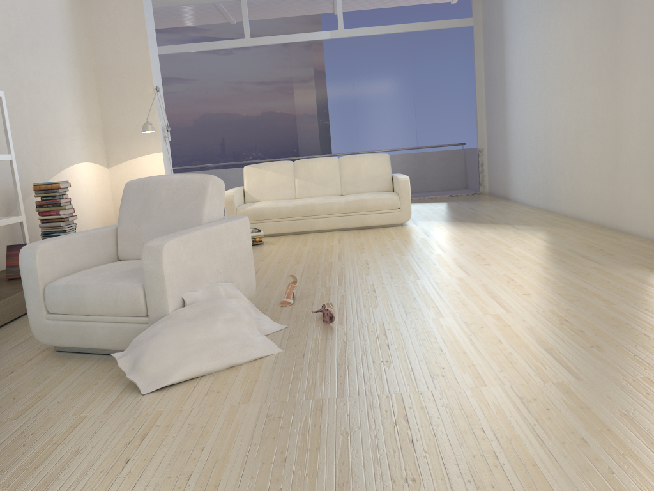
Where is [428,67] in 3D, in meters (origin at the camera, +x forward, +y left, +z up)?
(9.31, -1.68, 2.93)

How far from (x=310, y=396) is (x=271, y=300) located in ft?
5.11

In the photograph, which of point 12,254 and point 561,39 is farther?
point 561,39

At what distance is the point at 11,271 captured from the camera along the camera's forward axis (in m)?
4.28

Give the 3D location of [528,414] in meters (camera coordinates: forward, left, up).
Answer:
(1.87, -0.67, -0.56)

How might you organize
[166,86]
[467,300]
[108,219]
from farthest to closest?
[166,86], [108,219], [467,300]

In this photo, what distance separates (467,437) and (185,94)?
1342 cm

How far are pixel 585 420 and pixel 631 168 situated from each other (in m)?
3.68

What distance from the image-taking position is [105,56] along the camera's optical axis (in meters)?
6.88

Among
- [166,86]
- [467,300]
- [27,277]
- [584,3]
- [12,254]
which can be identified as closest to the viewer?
[27,277]

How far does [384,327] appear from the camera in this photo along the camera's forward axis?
292 cm

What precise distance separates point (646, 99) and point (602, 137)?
2.67ft

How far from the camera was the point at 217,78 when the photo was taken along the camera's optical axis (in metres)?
14.4

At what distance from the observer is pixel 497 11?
27.0ft

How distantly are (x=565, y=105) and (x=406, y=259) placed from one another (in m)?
2.88

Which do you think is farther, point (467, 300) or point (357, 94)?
point (357, 94)

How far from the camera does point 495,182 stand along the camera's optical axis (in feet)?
29.9

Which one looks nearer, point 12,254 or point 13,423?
point 13,423

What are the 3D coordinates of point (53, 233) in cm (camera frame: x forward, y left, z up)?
(502, 242, 11)

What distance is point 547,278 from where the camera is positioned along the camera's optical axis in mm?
3628

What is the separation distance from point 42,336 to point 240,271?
3.54 feet

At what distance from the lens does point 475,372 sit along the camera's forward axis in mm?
2251

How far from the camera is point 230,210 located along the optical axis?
21.6ft
